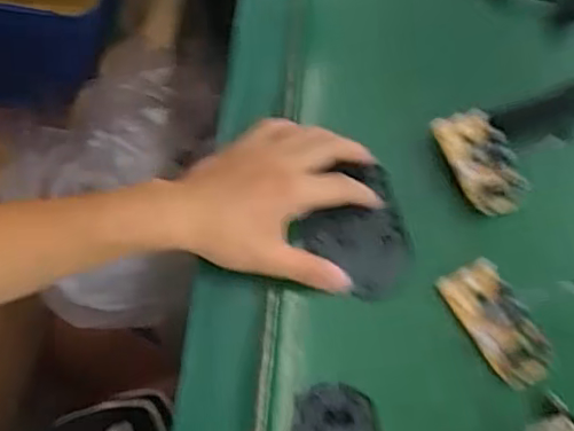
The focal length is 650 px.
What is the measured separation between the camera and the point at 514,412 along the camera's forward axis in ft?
1.616

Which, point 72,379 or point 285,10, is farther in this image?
point 72,379

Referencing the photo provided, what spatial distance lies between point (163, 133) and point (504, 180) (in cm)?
50.8

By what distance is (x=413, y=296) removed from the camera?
1.677 feet

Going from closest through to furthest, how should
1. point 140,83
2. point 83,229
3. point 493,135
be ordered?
point 83,229 → point 493,135 → point 140,83

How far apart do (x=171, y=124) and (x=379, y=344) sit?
522 mm

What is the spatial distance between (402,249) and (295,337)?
106 mm

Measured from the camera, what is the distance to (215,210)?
1.466ft

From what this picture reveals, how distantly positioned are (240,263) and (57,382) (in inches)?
26.51

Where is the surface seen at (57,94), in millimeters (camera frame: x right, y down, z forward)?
(-510, -268, 1378)

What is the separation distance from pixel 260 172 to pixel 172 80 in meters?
0.521

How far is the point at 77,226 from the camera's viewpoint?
43.1cm

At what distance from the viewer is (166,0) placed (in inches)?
47.65

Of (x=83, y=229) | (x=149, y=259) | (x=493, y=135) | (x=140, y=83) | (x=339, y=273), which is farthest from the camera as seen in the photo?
(x=140, y=83)

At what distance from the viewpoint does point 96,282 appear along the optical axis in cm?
71.1

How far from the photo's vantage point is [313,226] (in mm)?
509

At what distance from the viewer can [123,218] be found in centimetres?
43.5

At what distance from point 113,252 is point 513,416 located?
0.294m

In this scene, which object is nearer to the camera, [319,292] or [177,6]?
[319,292]

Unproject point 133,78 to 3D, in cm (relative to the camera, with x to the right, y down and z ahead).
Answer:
(-23.2, -20.7, 95.1)

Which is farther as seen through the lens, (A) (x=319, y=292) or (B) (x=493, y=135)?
(B) (x=493, y=135)

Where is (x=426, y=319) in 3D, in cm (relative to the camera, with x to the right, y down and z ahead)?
(9.8, 7.4, 50.9)

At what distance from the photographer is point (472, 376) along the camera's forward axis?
1.645 feet
